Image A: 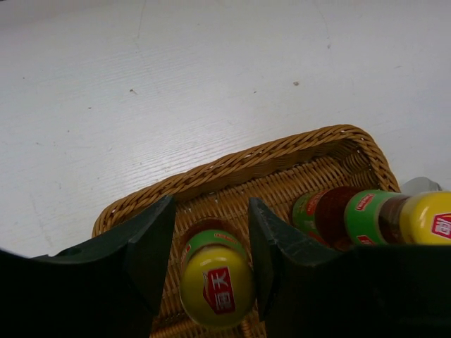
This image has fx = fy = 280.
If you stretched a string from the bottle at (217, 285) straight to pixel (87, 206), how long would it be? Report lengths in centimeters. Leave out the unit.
24.7
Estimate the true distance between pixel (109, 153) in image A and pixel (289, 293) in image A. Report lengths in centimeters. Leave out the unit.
30.2
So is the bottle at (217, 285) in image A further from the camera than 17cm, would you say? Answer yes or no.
no
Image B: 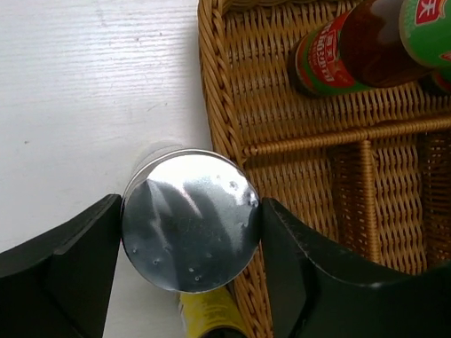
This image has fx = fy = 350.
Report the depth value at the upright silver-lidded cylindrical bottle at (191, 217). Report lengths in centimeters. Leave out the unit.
13.5
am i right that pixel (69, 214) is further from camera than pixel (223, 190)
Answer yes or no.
yes
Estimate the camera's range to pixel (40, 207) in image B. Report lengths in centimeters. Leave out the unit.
26.3
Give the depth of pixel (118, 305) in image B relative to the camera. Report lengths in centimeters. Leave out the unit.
28.3
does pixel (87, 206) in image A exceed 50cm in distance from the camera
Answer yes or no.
no
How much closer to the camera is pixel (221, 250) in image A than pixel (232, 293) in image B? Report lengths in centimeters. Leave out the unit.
13.0
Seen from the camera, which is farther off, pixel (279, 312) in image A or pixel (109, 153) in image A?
pixel (109, 153) in image A
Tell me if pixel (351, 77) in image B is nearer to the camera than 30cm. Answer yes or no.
yes
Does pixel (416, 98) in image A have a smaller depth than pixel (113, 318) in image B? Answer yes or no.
no
